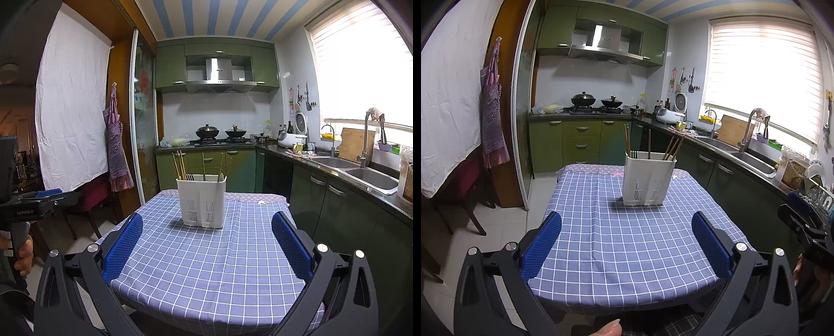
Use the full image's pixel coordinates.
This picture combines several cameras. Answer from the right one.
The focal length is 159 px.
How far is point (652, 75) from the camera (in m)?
2.233
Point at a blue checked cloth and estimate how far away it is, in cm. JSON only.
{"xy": [628, 238], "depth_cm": 37.1}
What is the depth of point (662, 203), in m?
0.521
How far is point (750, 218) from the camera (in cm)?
71.6
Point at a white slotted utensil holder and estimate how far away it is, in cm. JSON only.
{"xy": [647, 178], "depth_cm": 45.5}
